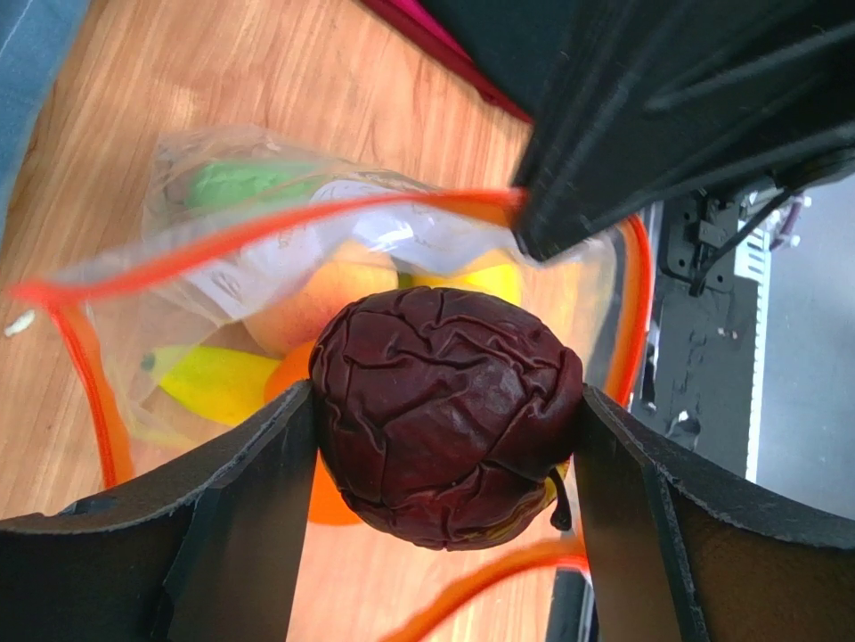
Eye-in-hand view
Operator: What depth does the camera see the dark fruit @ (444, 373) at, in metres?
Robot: 0.121
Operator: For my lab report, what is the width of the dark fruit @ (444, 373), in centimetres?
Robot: 5.7
